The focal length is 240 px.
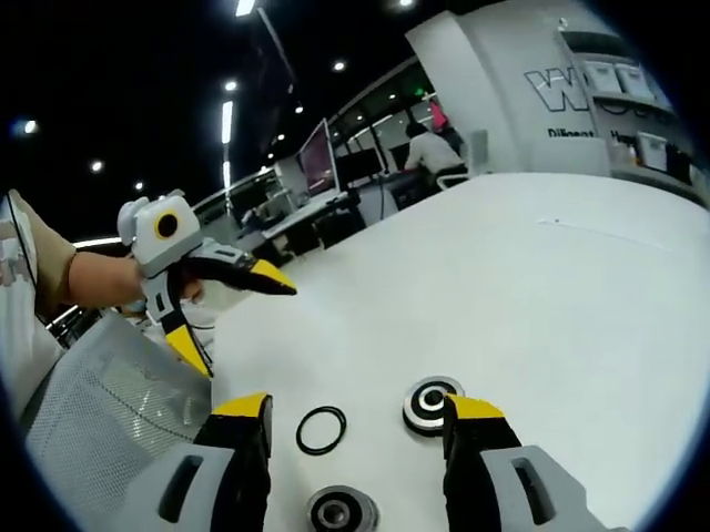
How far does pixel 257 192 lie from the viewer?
3152mm

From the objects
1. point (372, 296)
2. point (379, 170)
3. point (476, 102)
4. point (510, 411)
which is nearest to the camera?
point (510, 411)

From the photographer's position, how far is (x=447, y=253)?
35.0 centimetres

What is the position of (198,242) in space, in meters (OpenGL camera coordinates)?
(-0.166, 0.040, -0.201)

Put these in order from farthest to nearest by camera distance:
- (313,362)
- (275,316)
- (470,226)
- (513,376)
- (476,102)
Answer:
(476,102)
(470,226)
(275,316)
(313,362)
(513,376)

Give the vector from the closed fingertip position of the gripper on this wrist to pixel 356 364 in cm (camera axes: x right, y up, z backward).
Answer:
(-0.5, -1.8, -9.0)

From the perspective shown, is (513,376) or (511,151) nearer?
(513,376)

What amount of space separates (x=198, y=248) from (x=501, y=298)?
32.3 cm

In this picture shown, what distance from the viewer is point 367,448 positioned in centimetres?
13.3

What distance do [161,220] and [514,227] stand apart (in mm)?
494

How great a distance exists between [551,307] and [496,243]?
174mm

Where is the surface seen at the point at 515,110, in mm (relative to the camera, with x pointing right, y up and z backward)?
(1351, 1468, -1259)

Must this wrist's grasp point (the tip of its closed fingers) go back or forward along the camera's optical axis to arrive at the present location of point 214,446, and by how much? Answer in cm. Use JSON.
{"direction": "back", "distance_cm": 7.5}

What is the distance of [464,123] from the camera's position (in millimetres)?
1667

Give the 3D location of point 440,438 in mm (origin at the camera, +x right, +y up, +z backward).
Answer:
(54, -103, -122)

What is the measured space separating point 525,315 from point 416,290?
140 millimetres

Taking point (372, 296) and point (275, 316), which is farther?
point (275, 316)

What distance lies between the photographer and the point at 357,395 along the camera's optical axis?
18.2 centimetres

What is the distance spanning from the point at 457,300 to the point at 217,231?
4.53 metres

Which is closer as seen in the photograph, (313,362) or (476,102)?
(313,362)

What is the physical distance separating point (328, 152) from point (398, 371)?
603mm

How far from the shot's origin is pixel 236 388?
0.768ft

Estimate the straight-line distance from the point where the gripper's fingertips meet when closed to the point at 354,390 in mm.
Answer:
70

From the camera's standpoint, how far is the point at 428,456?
0.372 ft

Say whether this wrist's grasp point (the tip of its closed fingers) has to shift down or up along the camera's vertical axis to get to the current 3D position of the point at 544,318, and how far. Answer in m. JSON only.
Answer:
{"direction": "up", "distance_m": 0.027}

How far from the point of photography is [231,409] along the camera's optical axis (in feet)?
0.24

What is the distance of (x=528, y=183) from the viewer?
0.57 meters
